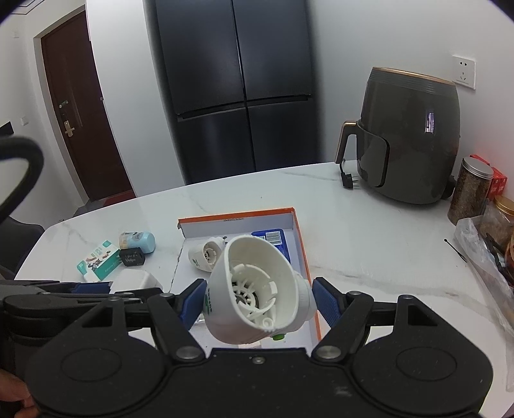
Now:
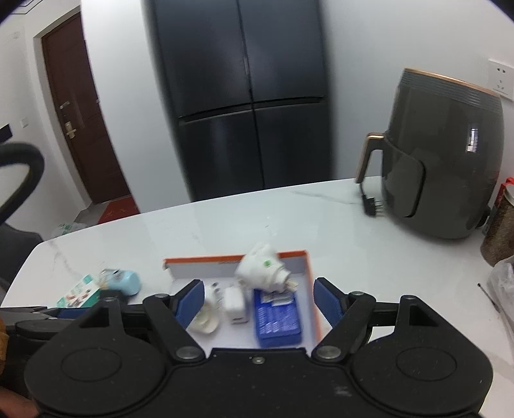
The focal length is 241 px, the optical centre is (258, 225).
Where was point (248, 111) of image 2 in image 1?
[242, 109]
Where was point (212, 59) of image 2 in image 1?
[209, 60]
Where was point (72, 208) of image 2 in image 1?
[70, 204]
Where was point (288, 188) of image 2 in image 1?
[278, 170]
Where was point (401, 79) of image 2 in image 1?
[369, 76]
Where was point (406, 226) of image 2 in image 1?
[379, 195]
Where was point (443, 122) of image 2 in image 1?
[402, 107]
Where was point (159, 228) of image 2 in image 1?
[169, 203]
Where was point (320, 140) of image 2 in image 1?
[308, 135]
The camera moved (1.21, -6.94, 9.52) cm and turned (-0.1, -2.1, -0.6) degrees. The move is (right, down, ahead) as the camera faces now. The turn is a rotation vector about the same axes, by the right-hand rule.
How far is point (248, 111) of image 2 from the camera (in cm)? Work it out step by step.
In image 1: (242, 109)
Lens distortion: too large to triangulate
Depth by eye ≈ 115.4 cm
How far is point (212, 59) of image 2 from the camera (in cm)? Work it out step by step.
In image 1: (209, 60)
Lens distortion: too large to triangulate
Depth by eye ≈ 96.9 cm
